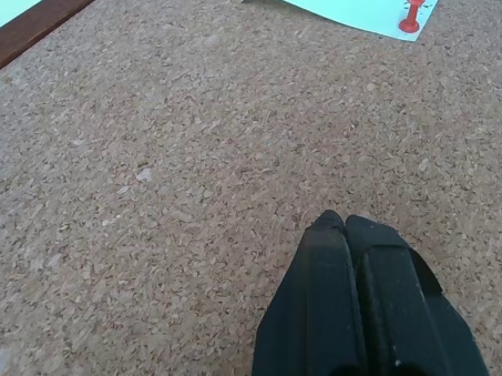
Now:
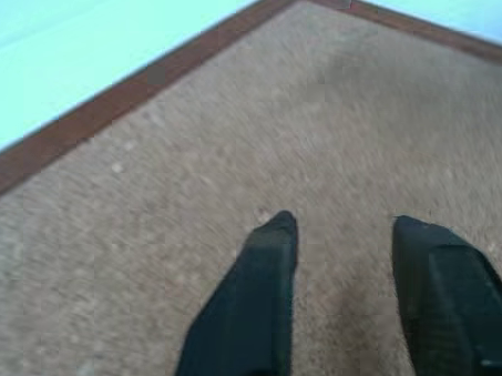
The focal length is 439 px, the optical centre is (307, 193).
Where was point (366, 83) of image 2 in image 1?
[273, 2]
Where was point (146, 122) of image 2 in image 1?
[7, 87]
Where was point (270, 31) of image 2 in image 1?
out of view
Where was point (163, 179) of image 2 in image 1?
[23, 148]
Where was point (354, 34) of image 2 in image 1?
out of view
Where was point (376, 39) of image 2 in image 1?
out of view
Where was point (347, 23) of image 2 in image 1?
out of view
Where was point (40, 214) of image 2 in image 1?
out of view
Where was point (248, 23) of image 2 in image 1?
out of view
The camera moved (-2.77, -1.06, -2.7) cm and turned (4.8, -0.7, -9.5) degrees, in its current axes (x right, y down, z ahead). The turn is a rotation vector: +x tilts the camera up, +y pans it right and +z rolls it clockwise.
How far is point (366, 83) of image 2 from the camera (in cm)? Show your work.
Match in image 1: (273, 2)
Lens distortion: small
With the camera's turn undone = (273, 2) rotated by (-4.8, 0.7, 9.5) degrees = (307, 42)
Disparity in x = 307 - 366 = -59 px
Pixels from centre = 307 - 307 = 0 px
Depth = (focal length * move right - pixels from centre * move ahead) / disparity = (439 * (-2.77) - 0 * (-2.7)) / (-59) = (-1216.03 - 0) / (-59) = -1216.03 / (-59) = 20.6 cm
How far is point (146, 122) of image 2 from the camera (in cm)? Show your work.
Match in image 1: (7, 87)
Lens distortion: too large to triangulate
Depth by eye: about 17.6 cm
